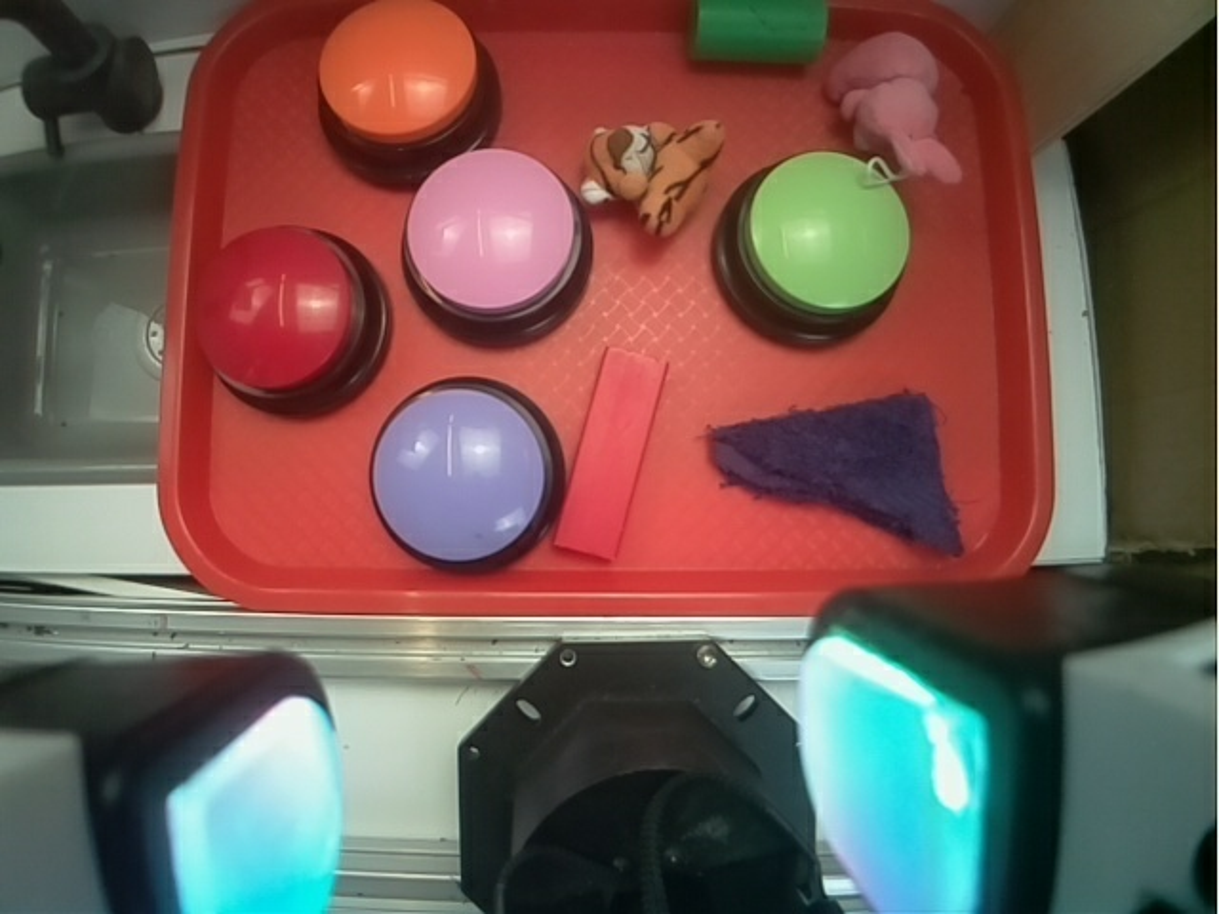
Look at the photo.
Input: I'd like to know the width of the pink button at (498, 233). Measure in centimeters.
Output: Approximately 7.7 cm.
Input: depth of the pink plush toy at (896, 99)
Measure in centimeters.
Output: Approximately 26.7 cm.
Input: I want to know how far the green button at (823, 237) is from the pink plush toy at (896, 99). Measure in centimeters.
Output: Approximately 7.6 cm.
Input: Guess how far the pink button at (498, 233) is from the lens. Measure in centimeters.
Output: Approximately 27.0 cm.
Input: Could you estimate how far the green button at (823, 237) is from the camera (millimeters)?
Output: Approximately 262 mm.
